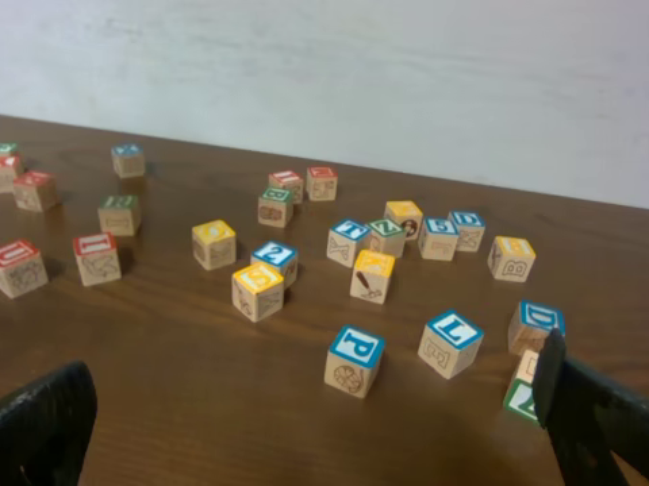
### Could you estimate how far the spot at x=160, y=377 is from the camera? In m, please.
0.289 meters

### Could you estimate how far the spot at x=372, y=320 is from the camera? In m, please.
0.358 meters

### Could you estimate how far the spot at x=330, y=177 is from the camera? In m, please.
0.508 meters

### Could you estimate how far the spot at x=41, y=151 is from the camera? In m, please.
0.563 meters

### Could you estimate how far the spot at x=100, y=377 is from the camera? In m, please.
0.284 meters

### Could you estimate how far the spot at x=212, y=267 is from the camera? In m, please.
0.389 meters

### Give me the depth of the spot at x=538, y=281. In m, please.
0.429 meters

### Checking: how far is the spot at x=538, y=281 from the spot at x=212, y=267? In m, please.
0.310 meters

